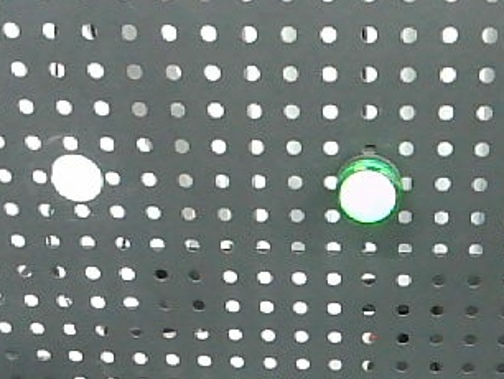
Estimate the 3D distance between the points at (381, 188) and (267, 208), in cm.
5.3
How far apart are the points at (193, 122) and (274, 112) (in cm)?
3.4
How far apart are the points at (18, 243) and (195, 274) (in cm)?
8.2
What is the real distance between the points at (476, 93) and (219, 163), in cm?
11.1
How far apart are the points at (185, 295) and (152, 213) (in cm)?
4.3
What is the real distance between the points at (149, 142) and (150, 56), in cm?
3.6
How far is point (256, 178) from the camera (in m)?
0.347
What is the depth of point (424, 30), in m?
0.317
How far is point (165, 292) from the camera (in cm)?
37.3
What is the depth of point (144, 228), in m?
0.360
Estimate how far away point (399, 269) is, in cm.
36.4
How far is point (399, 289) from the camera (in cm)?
36.8
